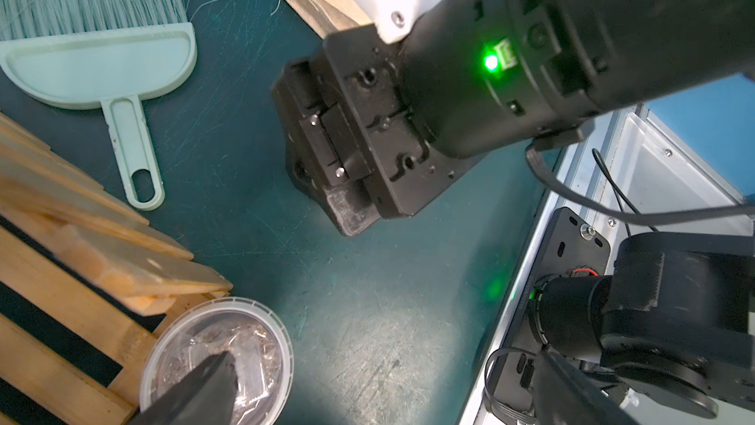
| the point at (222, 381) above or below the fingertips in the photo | below |
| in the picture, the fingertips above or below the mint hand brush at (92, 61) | below |
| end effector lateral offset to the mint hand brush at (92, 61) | left: 209 mm |
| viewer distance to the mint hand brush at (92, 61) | 226 mm |
